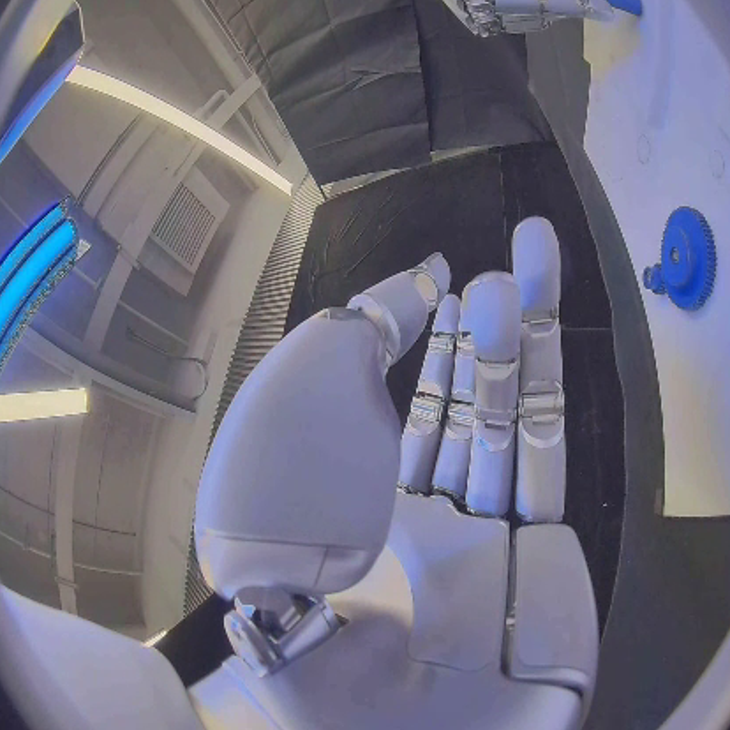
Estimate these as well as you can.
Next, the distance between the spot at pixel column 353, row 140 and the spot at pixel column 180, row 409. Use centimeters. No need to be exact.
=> It's about 174 centimeters.
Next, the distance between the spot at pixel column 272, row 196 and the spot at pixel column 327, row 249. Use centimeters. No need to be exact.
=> It's about 124 centimeters.
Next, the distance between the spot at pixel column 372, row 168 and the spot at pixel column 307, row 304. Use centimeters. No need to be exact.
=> It's about 70 centimeters.
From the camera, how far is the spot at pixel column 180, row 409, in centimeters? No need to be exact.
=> The camera is 140 centimeters from the spot at pixel column 180, row 409.
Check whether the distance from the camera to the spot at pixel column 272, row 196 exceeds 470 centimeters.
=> No
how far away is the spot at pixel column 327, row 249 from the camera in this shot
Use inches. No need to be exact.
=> Around 54 inches.
